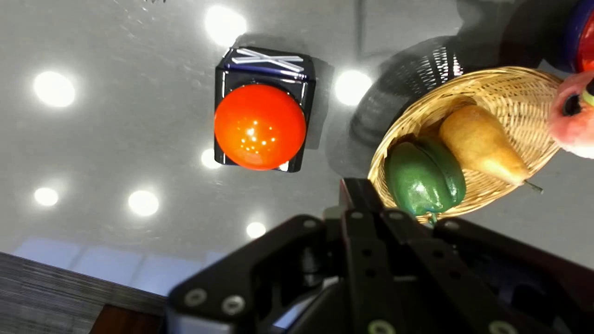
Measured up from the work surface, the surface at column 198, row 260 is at 0 millimeters.
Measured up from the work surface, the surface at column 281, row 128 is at 106 millimeters.
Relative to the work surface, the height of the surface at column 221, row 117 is 96 millimeters.
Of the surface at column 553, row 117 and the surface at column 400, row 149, the surface at column 400, row 149 is lower.
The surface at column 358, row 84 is 0 millimeters above the work surface.
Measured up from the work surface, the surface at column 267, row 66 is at 63 millimeters.
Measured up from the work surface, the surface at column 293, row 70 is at 62 millimeters.
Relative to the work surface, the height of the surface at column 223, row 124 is 101 millimeters.
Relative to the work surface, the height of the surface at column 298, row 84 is 75 millimeters.
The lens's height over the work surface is 386 millimeters.
